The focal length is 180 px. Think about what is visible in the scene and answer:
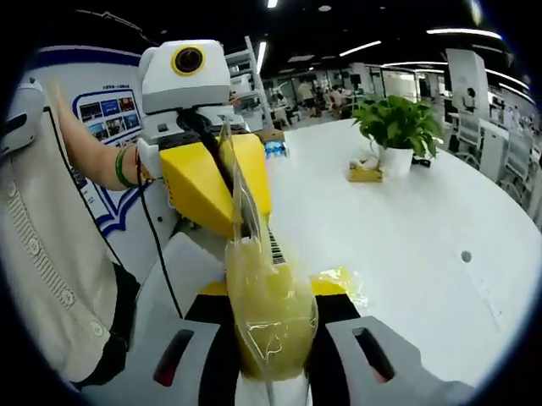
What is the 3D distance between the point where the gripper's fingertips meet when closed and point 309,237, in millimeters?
361

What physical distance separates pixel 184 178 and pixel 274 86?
6.28 m

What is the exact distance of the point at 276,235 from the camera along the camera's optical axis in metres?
0.51

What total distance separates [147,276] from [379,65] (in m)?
6.85

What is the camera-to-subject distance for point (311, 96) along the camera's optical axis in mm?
5099

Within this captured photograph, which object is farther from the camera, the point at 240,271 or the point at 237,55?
the point at 237,55

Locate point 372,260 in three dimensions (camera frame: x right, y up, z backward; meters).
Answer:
(0.234, -0.140, -0.354)

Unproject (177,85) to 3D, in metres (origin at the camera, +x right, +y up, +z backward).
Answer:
(-0.074, 0.090, -0.105)

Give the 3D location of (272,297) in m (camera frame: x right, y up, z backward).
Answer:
(0.000, -0.035, -0.058)

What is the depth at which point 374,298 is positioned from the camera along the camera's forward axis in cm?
27.7

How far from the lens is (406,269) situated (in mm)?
294

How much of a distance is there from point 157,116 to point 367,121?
0.66m

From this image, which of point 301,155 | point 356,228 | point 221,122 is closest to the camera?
point 221,122

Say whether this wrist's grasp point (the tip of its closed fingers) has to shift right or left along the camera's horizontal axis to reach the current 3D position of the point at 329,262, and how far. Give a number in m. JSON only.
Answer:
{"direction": "right", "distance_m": 0.123}

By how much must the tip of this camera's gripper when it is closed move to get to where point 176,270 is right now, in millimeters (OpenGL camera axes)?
(-221, -99, -203)

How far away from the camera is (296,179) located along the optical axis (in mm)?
768

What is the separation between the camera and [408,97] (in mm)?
3751

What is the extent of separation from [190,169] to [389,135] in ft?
1.85

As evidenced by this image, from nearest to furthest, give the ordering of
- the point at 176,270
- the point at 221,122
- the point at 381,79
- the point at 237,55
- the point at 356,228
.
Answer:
the point at 221,122, the point at 176,270, the point at 356,228, the point at 237,55, the point at 381,79

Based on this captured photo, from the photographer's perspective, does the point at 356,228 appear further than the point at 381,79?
No

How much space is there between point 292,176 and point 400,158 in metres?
0.48

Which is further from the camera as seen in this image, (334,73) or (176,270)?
(334,73)

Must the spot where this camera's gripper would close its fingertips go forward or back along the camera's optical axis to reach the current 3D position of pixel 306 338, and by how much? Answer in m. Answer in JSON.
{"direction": "back", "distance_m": 0.072}

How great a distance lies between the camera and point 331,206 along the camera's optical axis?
0.56m

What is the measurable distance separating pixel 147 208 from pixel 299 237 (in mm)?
1718

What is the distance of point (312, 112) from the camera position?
5.21m

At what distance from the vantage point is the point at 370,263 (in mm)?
347
